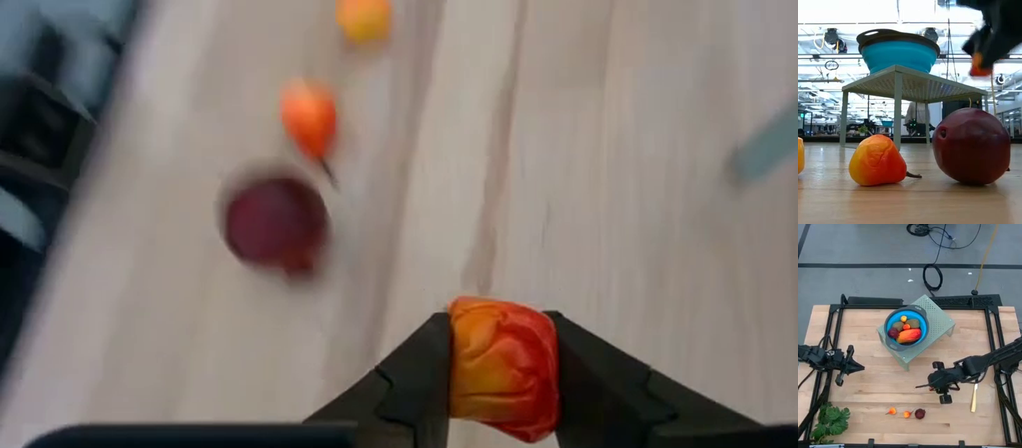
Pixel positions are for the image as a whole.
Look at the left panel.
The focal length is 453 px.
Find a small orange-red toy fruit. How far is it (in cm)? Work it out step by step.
Location: (505, 366)
Opposite edges: (504, 301), (505, 432)
Apparent span = √((505 - 504)² + (432 - 301)²) = 131 px
True span ≈ 2.6 cm
Distance = focal length · true span / apparent span = 453 · 2.6 / 131 = 9.0 cm
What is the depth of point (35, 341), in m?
0.236
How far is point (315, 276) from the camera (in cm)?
23.0
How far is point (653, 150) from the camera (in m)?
0.232
